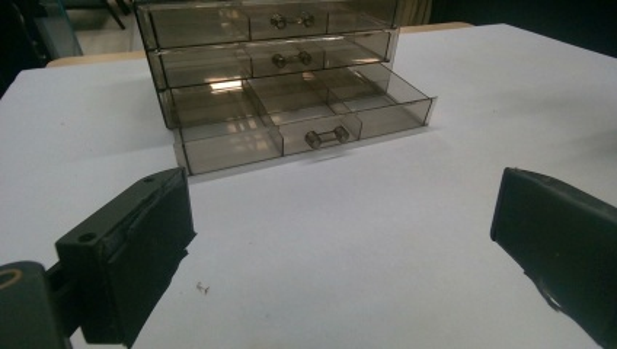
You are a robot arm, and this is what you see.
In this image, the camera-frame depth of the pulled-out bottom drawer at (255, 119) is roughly 29.6 cm.
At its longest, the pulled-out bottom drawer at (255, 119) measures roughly 23.1 cm.
